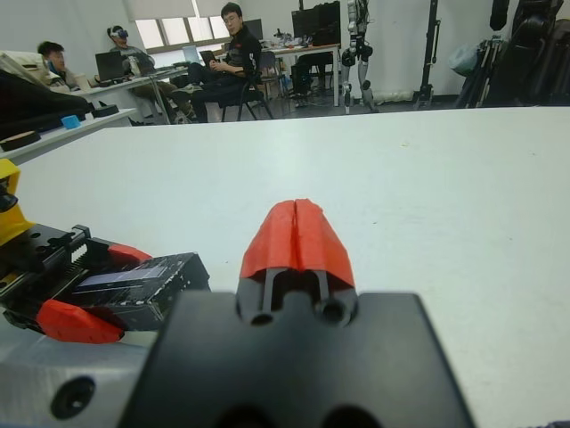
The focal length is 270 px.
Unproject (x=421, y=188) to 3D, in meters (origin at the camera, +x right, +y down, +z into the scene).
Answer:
(0.150, -0.050, 0.311)

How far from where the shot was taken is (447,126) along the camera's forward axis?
0.470 m

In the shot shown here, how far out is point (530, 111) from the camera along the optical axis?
1.598 ft

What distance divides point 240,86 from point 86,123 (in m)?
1.691

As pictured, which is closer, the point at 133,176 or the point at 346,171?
the point at 346,171

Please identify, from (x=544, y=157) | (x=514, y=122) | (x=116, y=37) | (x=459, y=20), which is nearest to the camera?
(x=544, y=157)

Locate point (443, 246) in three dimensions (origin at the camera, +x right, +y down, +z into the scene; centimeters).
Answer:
(12.8, 1.3, 22.8)

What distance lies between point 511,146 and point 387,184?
20.6 centimetres

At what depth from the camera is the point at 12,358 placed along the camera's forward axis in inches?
7.45

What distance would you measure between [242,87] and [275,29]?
1639 millimetres

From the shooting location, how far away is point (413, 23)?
2.576 metres

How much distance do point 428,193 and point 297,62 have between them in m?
3.733

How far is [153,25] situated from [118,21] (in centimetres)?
54.6

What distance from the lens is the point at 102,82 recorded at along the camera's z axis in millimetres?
2604

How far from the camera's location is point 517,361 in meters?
0.147

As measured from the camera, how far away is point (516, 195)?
0.275 metres

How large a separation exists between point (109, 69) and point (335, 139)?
323.0 centimetres

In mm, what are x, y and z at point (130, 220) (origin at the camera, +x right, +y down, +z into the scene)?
(-206, -13, 335)

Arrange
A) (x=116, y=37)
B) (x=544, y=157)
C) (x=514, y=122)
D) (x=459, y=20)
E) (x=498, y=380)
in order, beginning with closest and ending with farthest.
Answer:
(x=498, y=380)
(x=544, y=157)
(x=514, y=122)
(x=459, y=20)
(x=116, y=37)

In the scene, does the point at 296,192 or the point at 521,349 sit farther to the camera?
the point at 296,192

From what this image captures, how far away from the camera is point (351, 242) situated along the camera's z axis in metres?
0.246

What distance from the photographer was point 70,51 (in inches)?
103.50

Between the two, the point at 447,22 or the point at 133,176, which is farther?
the point at 447,22
